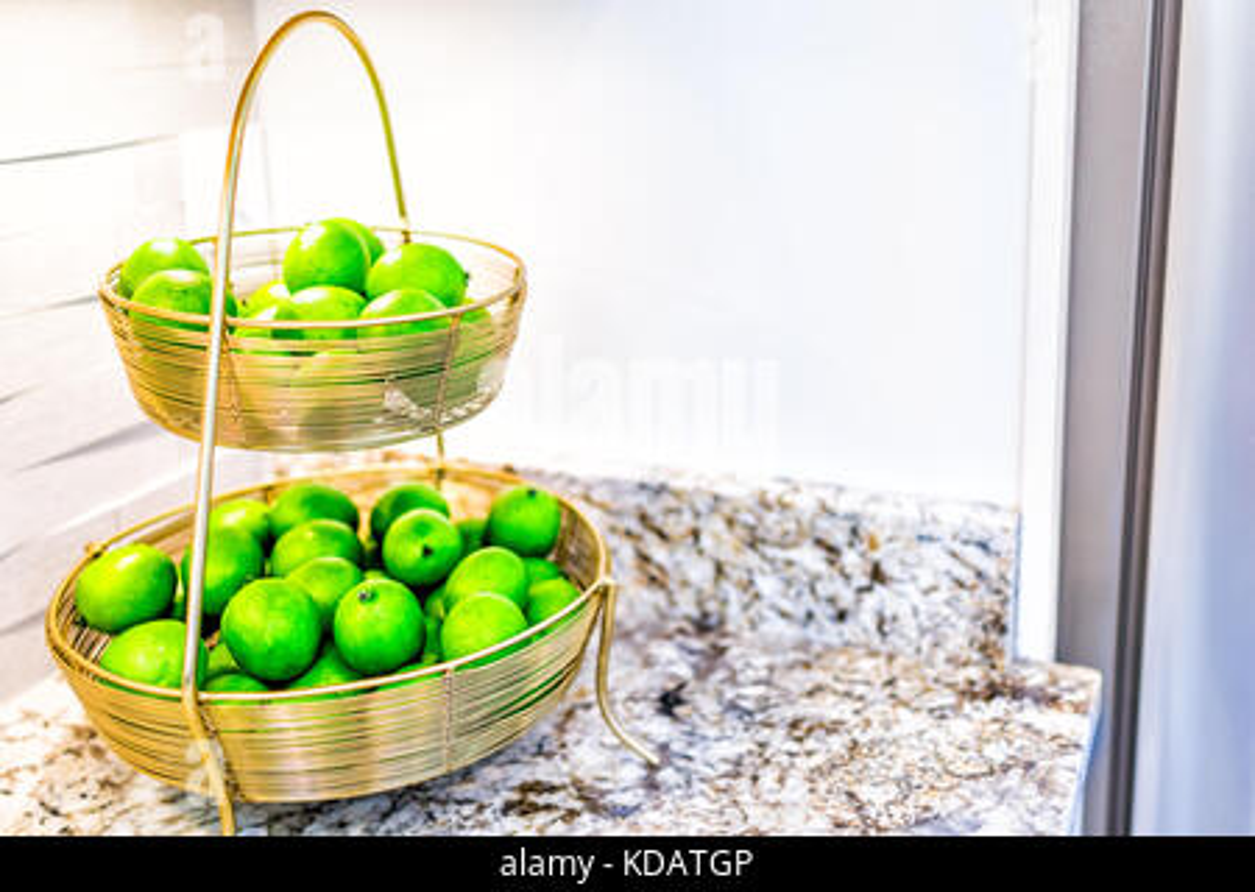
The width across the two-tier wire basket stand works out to 9.5 inches.
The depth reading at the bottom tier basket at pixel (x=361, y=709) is 37.6 inches.
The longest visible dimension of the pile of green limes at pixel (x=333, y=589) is 9.9 inches.
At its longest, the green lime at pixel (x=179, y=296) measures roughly 2.0 inches.
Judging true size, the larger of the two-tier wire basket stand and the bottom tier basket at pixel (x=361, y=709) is the two-tier wire basket stand.
